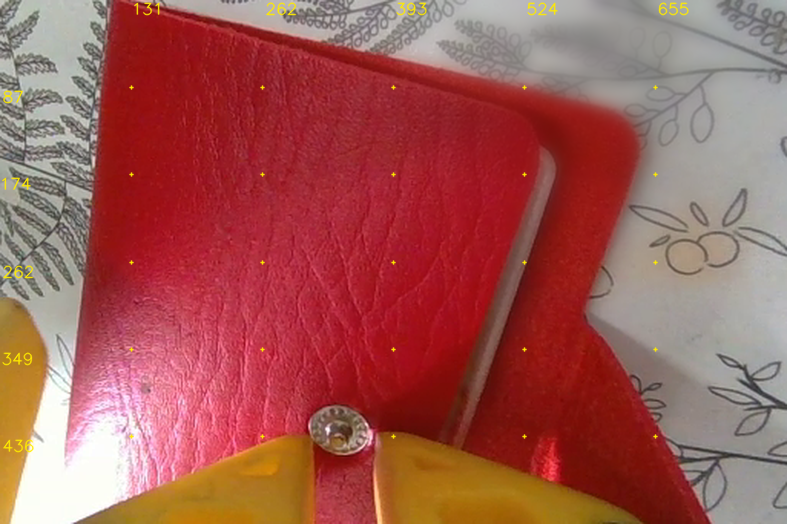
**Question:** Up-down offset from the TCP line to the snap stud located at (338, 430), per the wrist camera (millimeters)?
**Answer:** up: 3 mm

